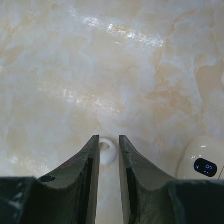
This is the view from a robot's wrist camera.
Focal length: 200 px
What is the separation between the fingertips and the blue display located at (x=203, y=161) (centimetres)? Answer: The separation between the fingertips and the blue display located at (x=203, y=161) measures 8.3cm.
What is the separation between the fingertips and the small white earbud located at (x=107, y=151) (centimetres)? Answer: The separation between the fingertips and the small white earbud located at (x=107, y=151) measures 5.1cm.
